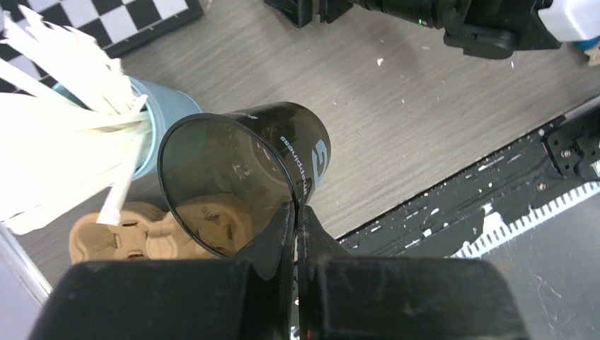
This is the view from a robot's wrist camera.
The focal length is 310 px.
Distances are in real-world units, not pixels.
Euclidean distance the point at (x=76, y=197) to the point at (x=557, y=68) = 59 cm.
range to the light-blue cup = 30 cm.
